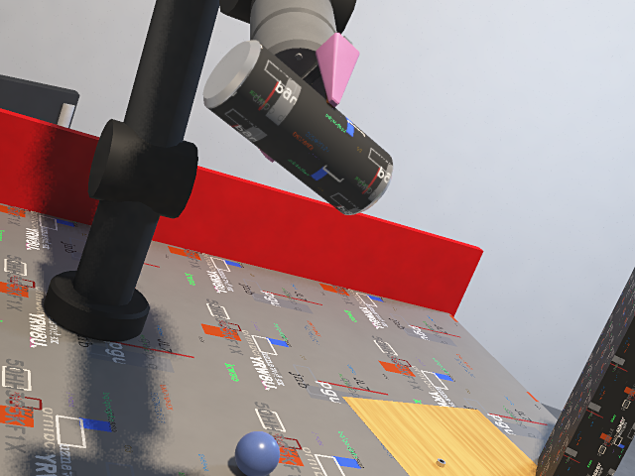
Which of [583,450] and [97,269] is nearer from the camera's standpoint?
[583,450]

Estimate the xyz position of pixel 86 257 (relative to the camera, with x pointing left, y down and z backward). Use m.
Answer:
(0.259, 0.022, -0.964)

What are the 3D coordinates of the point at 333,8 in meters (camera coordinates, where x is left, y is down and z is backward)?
(-0.014, -0.198, -0.741)

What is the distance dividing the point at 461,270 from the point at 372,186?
100.1 centimetres

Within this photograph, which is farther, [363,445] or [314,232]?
[314,232]

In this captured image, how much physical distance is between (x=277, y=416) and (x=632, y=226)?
292.0 cm

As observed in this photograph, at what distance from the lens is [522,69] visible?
336.0 centimetres

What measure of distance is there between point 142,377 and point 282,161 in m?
0.438

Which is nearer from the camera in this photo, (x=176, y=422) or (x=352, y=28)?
(x=176, y=422)

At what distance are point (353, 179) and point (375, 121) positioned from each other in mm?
2878

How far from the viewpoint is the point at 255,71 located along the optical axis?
0.525m

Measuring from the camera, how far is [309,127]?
0.548m

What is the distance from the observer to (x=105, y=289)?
37.92 inches

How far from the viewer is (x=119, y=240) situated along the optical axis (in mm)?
948

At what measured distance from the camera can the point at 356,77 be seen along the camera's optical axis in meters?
3.365

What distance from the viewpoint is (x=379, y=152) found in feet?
1.919

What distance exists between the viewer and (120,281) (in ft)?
3.170
